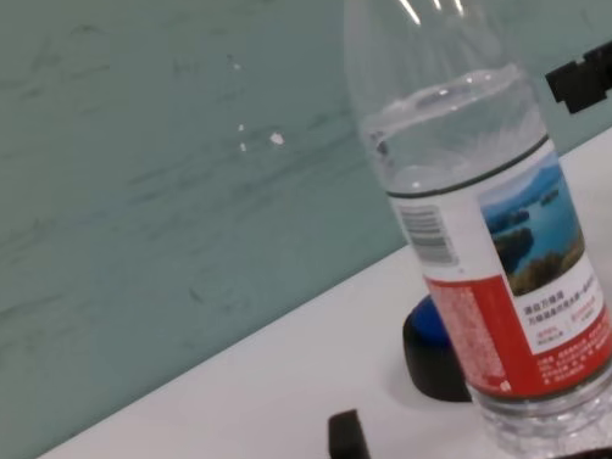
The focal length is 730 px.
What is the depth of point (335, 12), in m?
0.542
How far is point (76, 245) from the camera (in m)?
0.494
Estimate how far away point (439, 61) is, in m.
0.248
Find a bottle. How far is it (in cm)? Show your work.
Location: (452, 132)
Edge pixels: (401, 227), (560, 167)
Size in the image = √((560 - 401)² + (227 - 167)²) = 170 px
Real size ≈ 6.0 cm
Depth = focal length × real size / size in the image = 730 × 6.0 / 170 = 25.8 cm
